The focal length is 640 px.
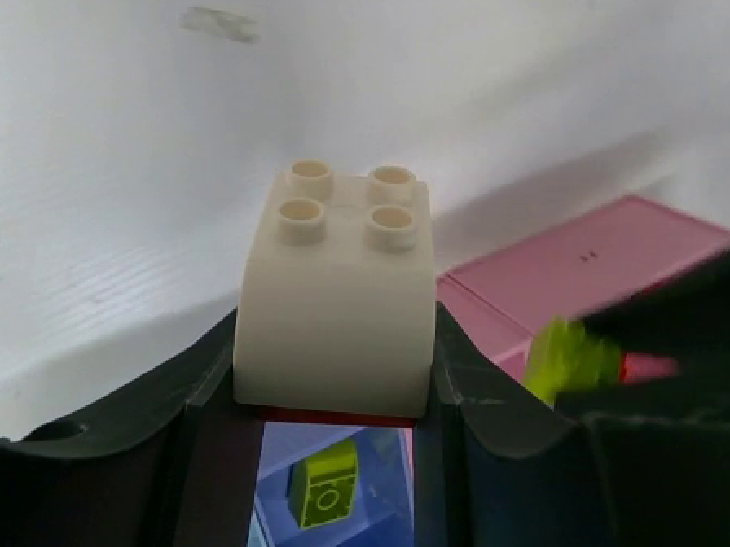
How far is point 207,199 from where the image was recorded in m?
0.28

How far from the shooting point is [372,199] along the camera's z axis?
12.4 centimetres

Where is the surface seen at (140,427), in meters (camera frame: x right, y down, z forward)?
(-0.026, 0.018, 0.074)

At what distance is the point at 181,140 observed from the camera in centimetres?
26.7

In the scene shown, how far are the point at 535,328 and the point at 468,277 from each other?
6.1 centimetres

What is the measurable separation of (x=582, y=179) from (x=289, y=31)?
0.21 m

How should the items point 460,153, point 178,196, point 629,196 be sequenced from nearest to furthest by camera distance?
point 178,196 < point 460,153 < point 629,196

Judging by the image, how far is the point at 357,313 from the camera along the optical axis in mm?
105

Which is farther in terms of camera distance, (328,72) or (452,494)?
(328,72)

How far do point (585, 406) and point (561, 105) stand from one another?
19.2 centimetres

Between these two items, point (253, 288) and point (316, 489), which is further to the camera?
point (316, 489)

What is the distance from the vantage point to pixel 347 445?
1.198ft

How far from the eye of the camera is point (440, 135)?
32.9 cm

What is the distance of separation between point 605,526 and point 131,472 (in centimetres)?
4.1

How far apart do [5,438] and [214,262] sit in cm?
12.0

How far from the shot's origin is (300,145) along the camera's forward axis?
29.4cm

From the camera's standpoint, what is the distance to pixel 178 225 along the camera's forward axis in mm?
282

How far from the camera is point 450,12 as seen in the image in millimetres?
301

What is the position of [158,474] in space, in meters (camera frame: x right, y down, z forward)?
(-0.022, 0.021, 0.067)

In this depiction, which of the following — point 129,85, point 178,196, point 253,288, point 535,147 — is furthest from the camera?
point 535,147

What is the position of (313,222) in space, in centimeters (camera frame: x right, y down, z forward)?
(-0.9, -0.9, 10.9)

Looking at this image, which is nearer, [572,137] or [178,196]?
[178,196]

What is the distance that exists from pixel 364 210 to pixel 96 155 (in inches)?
6.85
